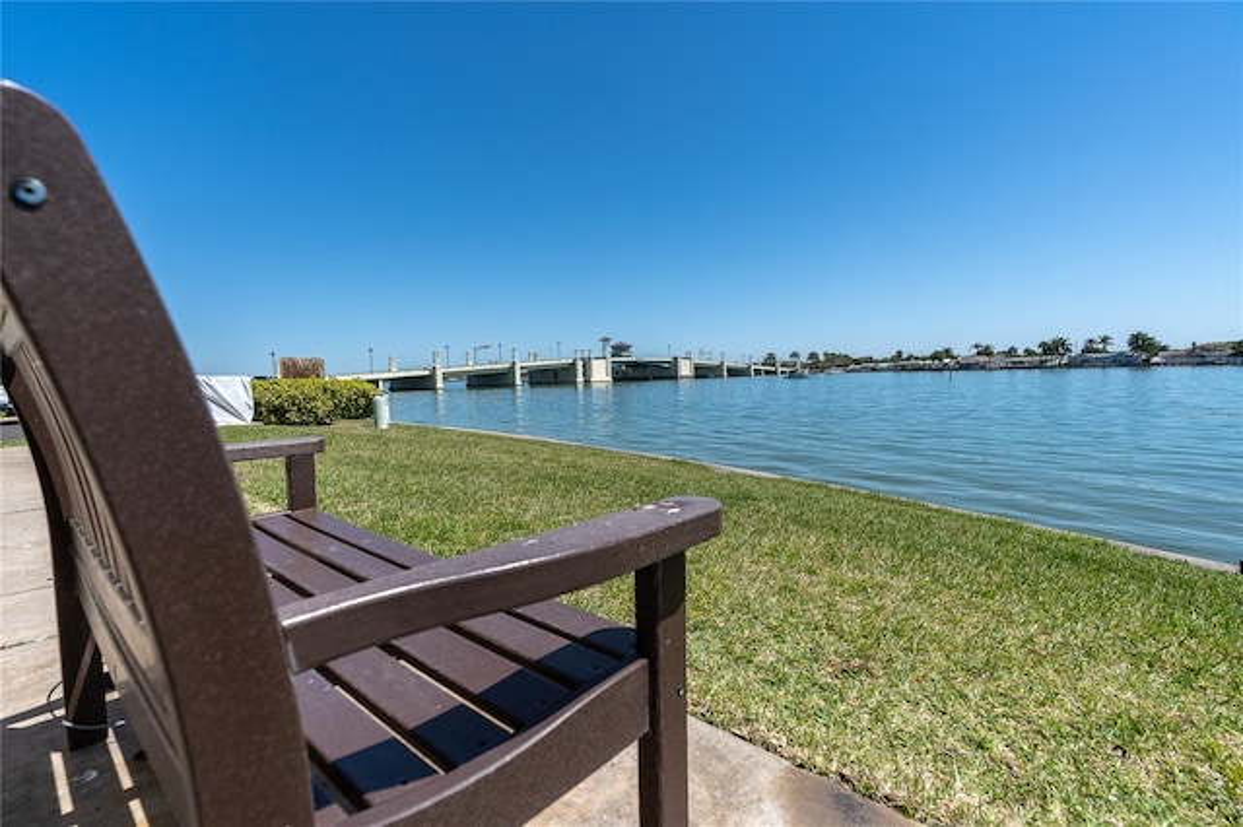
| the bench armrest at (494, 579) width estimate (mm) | 67 |
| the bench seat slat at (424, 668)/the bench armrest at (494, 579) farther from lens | bench seat slat |
